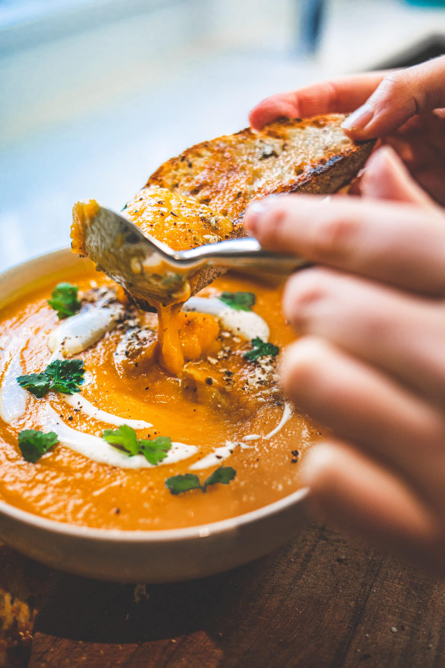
Question: Which is more close to camera, the green herb garnish at (195, 480) or the surface at (429, 557)?
Answer: the surface at (429, 557)

Question: Which is more close to camera, the surface at (376, 282) or the metal spoon at (164, 262)?
Answer: the surface at (376, 282)

Question: Which is more close to camera, the surface at (125, 569) or the surface at (283, 228)?
Answer: the surface at (283, 228)

Question: Judging from the image, how far is the green herb garnish at (195, 480) from the metal spoon at (164, 262)?
Answer: about 89 millimeters

Question: I'm wondering how far the surface at (429, 557) is from the surface at (376, 282).
Answer: about 84 millimeters

